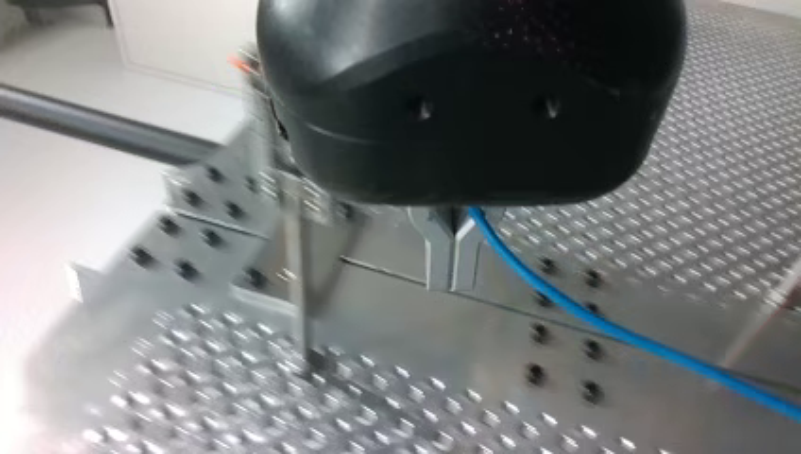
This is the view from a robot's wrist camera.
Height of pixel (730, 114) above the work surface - 0.0 inches
